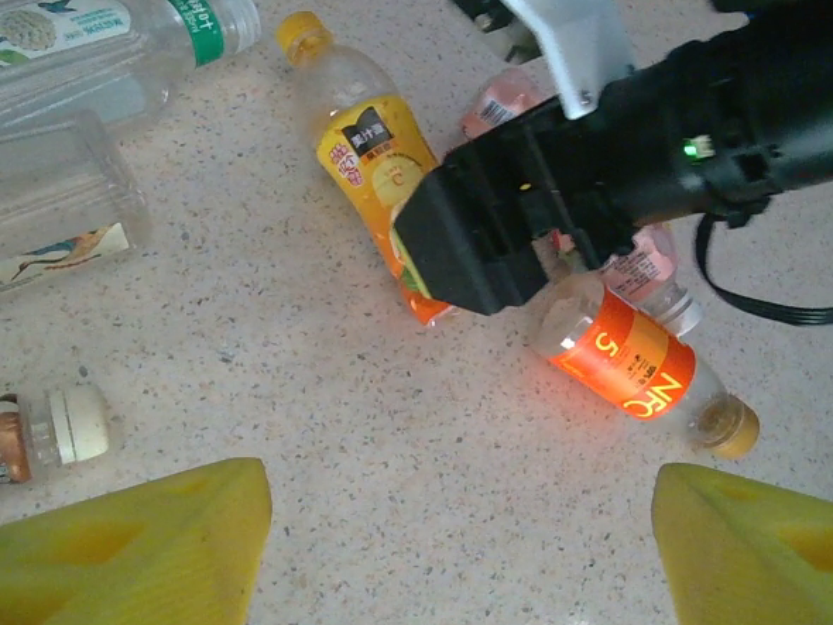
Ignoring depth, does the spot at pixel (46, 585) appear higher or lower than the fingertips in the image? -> In the image, the spot at pixel (46, 585) appears lower than the fingertips.
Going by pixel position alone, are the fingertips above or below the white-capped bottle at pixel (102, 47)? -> The fingertips appear below the white-capped bottle at pixel (102, 47) in the camera image.
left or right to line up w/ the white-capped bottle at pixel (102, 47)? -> Left, as far as I can tell.
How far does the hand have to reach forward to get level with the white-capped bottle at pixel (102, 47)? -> 219mm from the fingertips.
